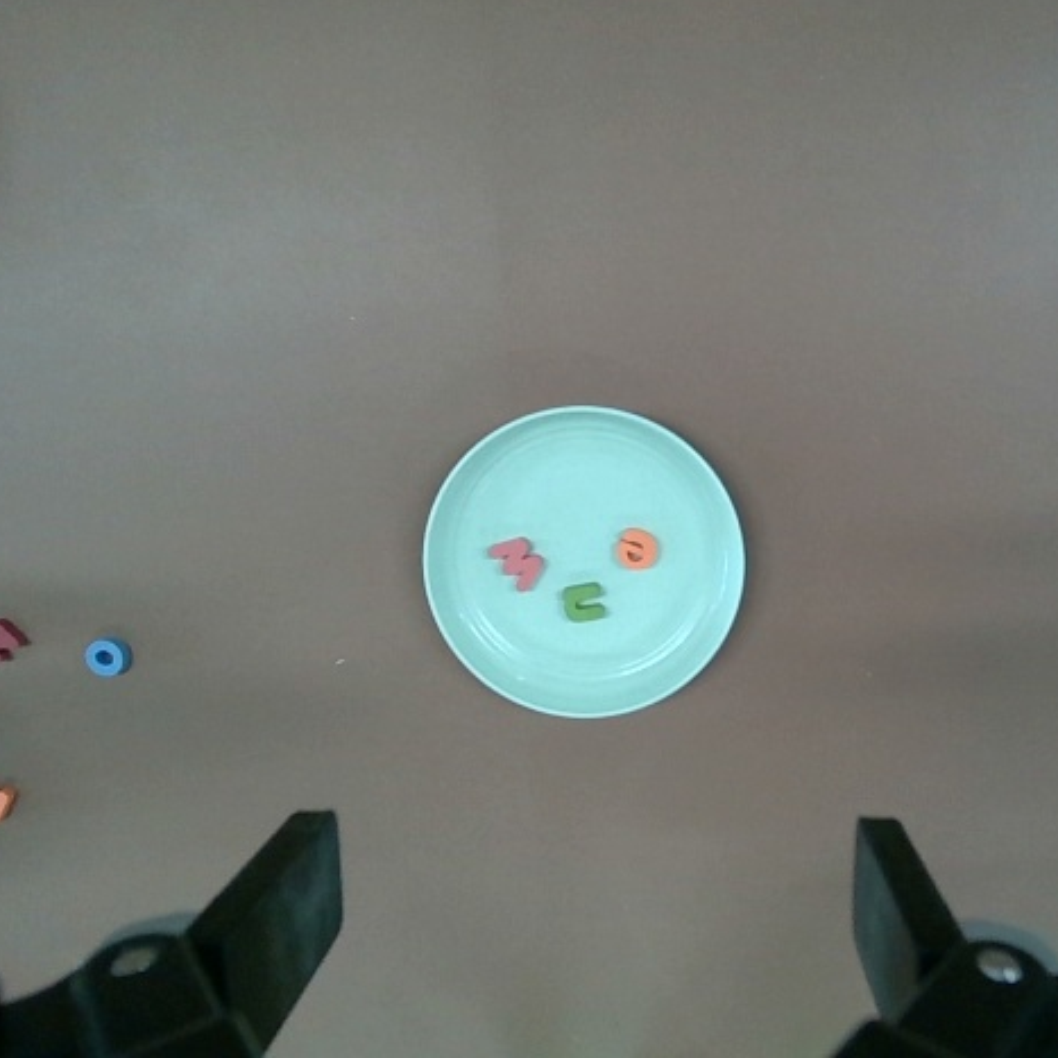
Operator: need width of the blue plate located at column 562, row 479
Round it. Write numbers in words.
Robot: twenty centimetres
